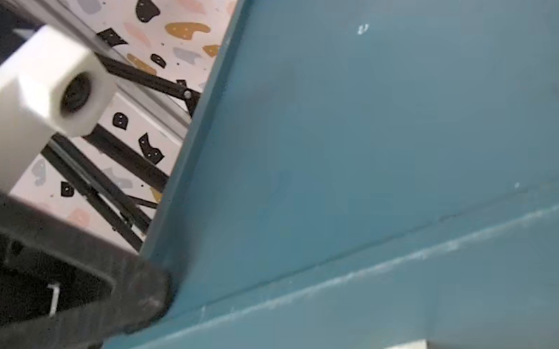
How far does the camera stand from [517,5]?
0.397 ft

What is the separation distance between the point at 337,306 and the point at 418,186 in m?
0.033

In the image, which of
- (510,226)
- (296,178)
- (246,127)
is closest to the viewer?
(510,226)

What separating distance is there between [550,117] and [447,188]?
26 mm

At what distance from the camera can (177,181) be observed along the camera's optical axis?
0.200m

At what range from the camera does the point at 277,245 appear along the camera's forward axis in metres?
0.133

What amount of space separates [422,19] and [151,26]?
21.87 inches

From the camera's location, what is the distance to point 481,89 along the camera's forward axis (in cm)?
11.2

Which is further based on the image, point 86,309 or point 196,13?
point 196,13

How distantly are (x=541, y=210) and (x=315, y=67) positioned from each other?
118mm

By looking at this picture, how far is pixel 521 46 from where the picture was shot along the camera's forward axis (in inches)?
4.37

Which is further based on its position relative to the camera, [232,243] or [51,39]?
[51,39]

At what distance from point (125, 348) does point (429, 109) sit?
11.0 centimetres

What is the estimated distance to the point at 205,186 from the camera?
0.188 metres

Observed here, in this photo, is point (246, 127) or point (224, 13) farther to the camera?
point (224, 13)

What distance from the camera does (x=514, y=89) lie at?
0.104 m

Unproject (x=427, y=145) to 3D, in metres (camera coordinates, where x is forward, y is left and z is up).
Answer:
(0.114, -0.037, 0.007)

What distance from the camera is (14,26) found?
236 mm

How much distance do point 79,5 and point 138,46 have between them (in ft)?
0.237

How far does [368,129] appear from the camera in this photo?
0.137 m

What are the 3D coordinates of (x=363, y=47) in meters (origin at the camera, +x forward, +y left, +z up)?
(0.167, -0.030, 0.040)

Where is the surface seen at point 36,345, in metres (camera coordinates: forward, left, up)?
(0.144, 0.063, -0.044)

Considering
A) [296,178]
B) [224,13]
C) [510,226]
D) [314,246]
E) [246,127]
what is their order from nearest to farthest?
[510,226], [314,246], [296,178], [246,127], [224,13]
